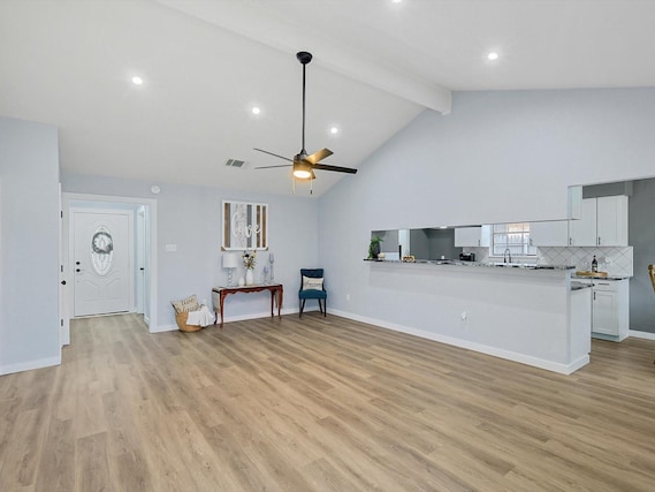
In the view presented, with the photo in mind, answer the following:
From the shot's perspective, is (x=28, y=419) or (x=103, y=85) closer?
(x=28, y=419)

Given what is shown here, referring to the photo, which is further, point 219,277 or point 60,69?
point 219,277

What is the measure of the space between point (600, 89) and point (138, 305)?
331 inches

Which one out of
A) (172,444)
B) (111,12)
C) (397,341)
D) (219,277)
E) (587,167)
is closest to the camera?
(172,444)

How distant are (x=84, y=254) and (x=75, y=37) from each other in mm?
5145

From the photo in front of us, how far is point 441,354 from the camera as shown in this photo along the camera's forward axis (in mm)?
4449

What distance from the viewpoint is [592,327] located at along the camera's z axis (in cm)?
518

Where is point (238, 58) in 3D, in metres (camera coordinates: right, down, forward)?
(-0.94, -1.99, 3.70)

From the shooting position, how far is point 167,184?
592 cm

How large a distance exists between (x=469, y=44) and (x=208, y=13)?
227cm

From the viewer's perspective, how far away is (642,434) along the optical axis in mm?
2530

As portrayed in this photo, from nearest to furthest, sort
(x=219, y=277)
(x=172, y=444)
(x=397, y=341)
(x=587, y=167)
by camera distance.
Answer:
(x=172, y=444) < (x=587, y=167) < (x=397, y=341) < (x=219, y=277)

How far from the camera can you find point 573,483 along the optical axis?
2.02m

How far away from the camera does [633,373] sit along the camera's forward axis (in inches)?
146

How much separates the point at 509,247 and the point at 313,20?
12.3ft

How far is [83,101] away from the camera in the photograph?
12.9ft

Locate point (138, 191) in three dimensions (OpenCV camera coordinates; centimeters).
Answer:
(-305, -87, 568)

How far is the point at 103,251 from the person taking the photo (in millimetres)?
7266

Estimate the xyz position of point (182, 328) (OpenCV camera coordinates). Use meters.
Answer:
(-2.36, 1.35, 5.72)

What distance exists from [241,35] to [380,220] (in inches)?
141

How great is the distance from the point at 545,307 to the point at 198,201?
5.50m

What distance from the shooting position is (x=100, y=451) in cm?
245
